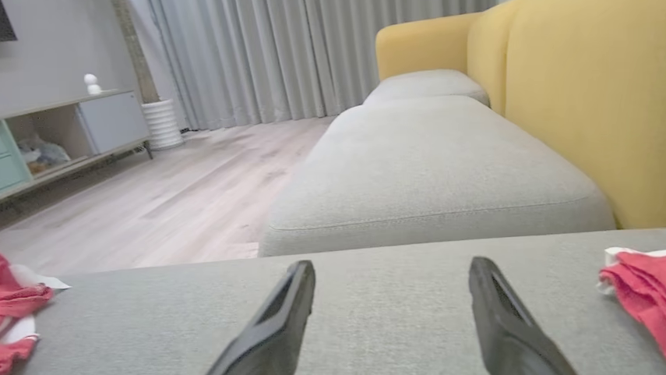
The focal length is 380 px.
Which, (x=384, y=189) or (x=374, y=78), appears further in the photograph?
(x=374, y=78)

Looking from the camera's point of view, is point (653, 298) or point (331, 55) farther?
point (331, 55)

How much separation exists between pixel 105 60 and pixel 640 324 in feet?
11.853

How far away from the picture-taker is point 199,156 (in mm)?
2868

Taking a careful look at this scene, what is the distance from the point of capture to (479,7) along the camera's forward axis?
3159 millimetres

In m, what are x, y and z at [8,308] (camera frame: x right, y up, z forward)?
(-0.285, -0.107, 0.358)

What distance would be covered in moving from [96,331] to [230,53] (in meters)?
3.667

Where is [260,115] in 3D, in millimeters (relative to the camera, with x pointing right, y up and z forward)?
(-655, 651, 3831)

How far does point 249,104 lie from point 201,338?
12.121ft

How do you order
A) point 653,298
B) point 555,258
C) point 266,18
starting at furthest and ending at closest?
point 266,18 → point 555,258 → point 653,298

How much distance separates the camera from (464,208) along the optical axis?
1.783 ft

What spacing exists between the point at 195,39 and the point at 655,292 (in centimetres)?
400.9

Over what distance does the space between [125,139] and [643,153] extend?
2.894 metres

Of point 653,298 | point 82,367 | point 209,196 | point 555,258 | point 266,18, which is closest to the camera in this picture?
point 653,298

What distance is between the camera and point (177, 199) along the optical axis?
1.971 m

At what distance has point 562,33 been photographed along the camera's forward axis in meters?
0.803

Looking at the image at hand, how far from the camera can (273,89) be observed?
146.67 inches

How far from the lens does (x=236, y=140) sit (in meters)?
3.181

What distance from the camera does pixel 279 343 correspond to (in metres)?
0.078

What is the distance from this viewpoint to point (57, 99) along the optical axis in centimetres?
275.5

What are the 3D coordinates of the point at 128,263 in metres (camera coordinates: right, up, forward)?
(-0.684, -0.260, 1.371)

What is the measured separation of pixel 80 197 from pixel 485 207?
7.858ft

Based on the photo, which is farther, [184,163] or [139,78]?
[139,78]
